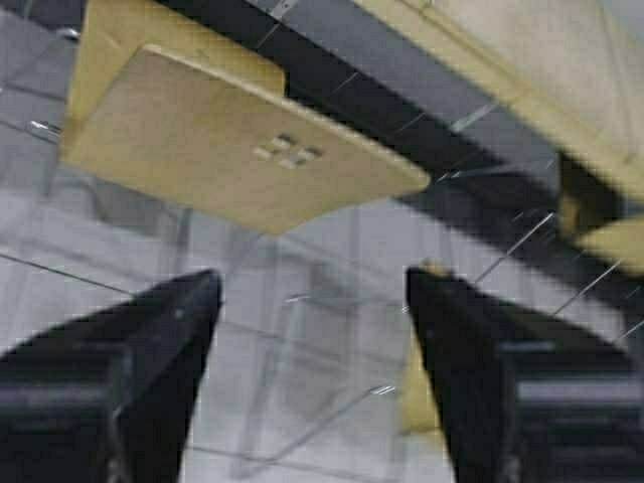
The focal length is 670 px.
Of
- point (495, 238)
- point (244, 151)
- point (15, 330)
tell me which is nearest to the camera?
point (244, 151)

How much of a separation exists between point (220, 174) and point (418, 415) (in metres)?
0.55

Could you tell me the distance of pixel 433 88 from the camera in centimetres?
185.1

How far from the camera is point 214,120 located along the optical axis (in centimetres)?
75.5

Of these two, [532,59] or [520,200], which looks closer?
[532,59]

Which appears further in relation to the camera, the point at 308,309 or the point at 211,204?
the point at 308,309

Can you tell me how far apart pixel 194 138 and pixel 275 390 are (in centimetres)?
78.5

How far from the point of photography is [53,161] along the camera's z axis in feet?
4.45

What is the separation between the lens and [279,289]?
160.1 cm

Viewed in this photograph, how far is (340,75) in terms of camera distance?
5.937 ft

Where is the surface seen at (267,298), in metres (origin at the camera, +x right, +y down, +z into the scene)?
(-0.134, 0.092, 1.572)

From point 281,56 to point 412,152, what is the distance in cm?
54.0

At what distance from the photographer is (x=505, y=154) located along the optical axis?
2.09 m

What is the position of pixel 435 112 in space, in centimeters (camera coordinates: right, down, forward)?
(31.9, -42.4, 194.0)

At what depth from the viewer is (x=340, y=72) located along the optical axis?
5.912ft

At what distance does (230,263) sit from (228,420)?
355mm

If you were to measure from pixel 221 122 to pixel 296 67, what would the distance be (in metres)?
1.09

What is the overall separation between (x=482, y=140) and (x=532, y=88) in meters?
0.77

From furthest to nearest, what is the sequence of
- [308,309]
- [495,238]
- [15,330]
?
[495,238]
[308,309]
[15,330]

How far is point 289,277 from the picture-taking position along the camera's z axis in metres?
1.63

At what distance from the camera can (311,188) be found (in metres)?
0.90

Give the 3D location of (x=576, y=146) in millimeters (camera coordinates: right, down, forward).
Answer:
(531, -238, 1419)

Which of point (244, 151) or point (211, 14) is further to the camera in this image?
point (211, 14)
